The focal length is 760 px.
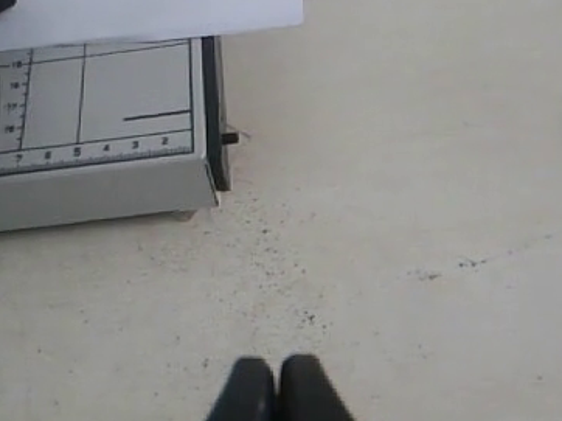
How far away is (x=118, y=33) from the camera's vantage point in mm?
291

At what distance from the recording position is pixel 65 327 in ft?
0.890

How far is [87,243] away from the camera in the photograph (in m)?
0.289

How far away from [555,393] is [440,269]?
54 mm

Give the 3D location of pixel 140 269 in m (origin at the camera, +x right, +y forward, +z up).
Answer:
(-0.052, 0.280, -0.022)

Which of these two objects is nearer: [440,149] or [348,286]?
[348,286]

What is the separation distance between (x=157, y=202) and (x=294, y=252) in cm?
5.3

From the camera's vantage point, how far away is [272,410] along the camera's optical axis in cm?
9.8

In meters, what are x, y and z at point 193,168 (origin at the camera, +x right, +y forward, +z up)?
(-0.030, 0.263, 0.014)

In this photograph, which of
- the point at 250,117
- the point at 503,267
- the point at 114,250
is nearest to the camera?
the point at 503,267

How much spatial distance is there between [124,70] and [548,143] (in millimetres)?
161

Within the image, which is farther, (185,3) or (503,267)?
(185,3)

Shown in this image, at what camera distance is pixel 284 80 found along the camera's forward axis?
1.050 feet

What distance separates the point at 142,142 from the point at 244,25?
61 mm

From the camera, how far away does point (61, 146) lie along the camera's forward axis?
0.265 meters

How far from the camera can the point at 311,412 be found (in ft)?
0.317

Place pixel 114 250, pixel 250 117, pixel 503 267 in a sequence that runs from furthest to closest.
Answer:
1. pixel 250 117
2. pixel 114 250
3. pixel 503 267

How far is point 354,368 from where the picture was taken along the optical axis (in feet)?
0.827

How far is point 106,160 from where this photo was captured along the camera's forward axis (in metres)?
0.260

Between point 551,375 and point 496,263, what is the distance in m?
0.042

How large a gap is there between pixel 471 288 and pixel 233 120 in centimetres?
11.7

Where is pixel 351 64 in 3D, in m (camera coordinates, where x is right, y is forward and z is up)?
(0.030, 0.321, 0.061)
